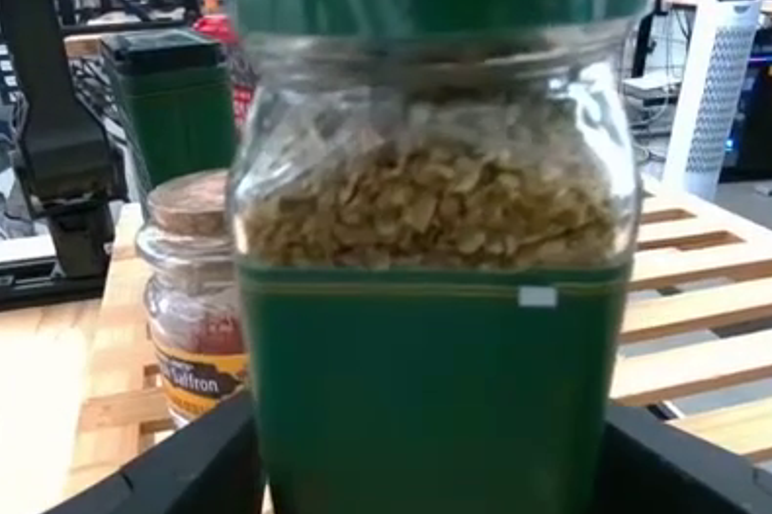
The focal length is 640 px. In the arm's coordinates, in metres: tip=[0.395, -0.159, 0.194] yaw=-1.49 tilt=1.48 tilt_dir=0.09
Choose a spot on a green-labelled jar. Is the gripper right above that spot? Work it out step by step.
Green-labelled jar: pixel (434, 176)
Spot straight below the gripper: below the picture
Offset right in the picture ≈ 0.000 m
Offset up in the picture ≈ -0.024 m, ignoring height (the point only appears above the landing spot because of the viewpoint)
Picture right, in the arm's axes = (cos(yaw), sin(yaw)) = (cos(-1.49), sin(-1.49)) = (0.081, -0.997)
Picture up, in the arm's axes = (-sin(yaw), cos(yaw)) = (0.997, 0.081)
Move = offset right × picture right + offset up × picture up = 0.000 × (0.081, -0.997) + (-0.024) × (0.997, 0.081) = (-0.024, -0.002) m
Target = tip + move = (0.395, -0.159) + (-0.024, -0.002) = (0.371, -0.161) m
Length of the move = √((-0.024)² + (-0.002)²) = 0.024 m
Lined up (within 0.02 m)? 0.024 ≥ 0.02, so no
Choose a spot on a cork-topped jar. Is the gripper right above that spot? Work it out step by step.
Cork-topped jar: pixel (184, 235)
Spot straight below the gripper: below the picture
Offset right in the picture ≈ -0.045 m
Offset up in the picture ≈ 0.039 m
Picture right, in the arm's axes = (cos(yaw), sin(yaw)) = (cos(-1.49), sin(-1.49)) = (0.081, -0.997)
Picture up, in the arm's axes = (-sin(yaw), cos(yaw)) = (0.997, 0.081)
Move = offset right × picture right + offset up × picture up = -0.045 × (0.081, -0.997) + 0.039 × (0.997, 0.081) = (0.035, 0.048) m
Target = tip + move = (0.395, -0.159) + (0.035, 0.048) = (0.430, -0.111) m
Length of the move = √(0.035² + 0.048²) = 0.059 m
Lined up (within 0.02 m)? 0.059 ≥ 0.02, so no
